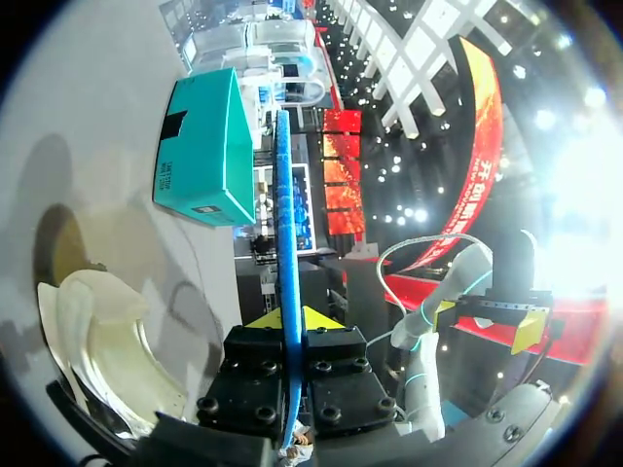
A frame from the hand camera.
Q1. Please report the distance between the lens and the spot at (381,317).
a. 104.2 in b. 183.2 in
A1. a

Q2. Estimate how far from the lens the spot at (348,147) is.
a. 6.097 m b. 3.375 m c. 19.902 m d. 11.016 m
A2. a

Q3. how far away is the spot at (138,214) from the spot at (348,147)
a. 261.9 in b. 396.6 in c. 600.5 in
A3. a

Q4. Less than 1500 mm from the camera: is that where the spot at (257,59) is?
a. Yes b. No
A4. b

